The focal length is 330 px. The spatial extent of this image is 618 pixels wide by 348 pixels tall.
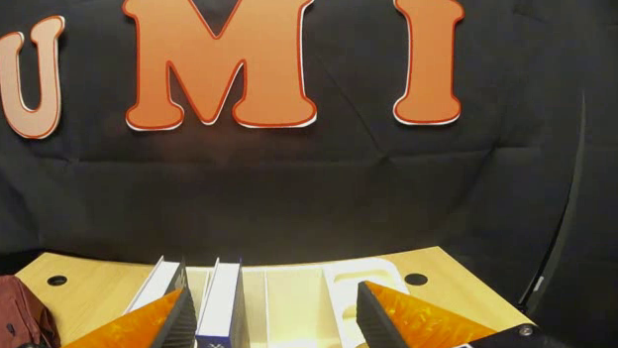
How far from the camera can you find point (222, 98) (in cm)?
53.7

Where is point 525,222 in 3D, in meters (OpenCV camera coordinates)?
(0.613, 0.165, 0.734)

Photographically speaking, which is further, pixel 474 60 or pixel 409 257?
pixel 409 257

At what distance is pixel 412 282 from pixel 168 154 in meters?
0.620

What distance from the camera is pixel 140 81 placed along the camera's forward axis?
1.688 ft

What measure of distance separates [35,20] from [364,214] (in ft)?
3.012

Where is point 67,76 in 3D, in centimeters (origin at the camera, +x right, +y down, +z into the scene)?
(-49.8, -22.5, 49.5)

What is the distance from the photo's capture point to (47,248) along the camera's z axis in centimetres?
66.6

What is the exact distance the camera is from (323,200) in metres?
0.669

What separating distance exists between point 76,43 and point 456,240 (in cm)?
105.6

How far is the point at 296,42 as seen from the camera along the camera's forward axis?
0.516 m

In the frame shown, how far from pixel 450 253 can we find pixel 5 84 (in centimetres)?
125.4

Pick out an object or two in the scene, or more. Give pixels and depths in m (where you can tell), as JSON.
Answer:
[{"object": "rack", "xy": [344, 337], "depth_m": 0.311}, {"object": "blue book", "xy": [223, 341], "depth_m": 0.218}, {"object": "white book", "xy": [155, 282]}]

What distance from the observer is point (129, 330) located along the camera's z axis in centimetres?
9.6

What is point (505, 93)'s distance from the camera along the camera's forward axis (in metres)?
0.607

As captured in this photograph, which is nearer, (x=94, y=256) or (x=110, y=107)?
(x=110, y=107)

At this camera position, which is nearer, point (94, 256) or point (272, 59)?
point (272, 59)

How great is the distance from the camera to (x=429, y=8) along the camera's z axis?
20.61 inches
